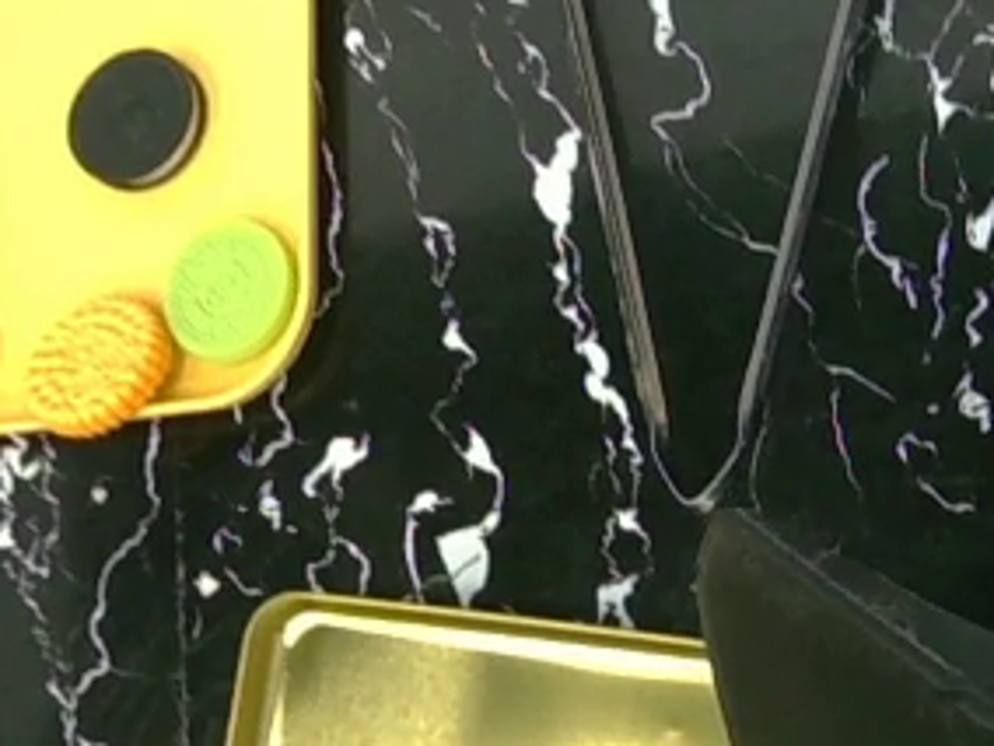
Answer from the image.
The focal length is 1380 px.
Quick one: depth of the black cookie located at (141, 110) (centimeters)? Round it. Around 44 centimeters
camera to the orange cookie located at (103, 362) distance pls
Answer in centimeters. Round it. Around 41 centimeters
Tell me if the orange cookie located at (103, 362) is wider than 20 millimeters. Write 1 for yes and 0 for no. 1
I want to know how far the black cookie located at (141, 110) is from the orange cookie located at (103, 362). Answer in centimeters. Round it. Around 9 centimeters
